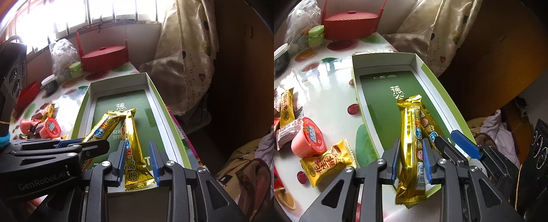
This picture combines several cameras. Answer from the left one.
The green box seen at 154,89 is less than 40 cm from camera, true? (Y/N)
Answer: Y.
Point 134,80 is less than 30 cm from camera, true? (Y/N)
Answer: Y.
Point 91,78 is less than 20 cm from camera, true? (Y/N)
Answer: N.
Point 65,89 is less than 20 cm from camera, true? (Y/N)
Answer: N.
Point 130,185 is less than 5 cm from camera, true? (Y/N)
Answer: N.
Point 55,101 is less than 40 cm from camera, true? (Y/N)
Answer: Y.
